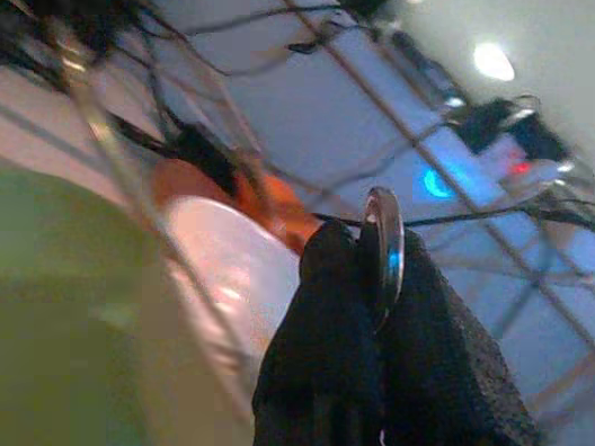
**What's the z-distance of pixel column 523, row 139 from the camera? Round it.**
55 cm or so.

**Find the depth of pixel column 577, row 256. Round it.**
Around 49 cm.

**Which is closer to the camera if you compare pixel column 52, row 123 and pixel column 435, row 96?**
Pixel column 52, row 123 is nearer.

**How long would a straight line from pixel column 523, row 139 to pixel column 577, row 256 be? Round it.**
It's about 16 cm.

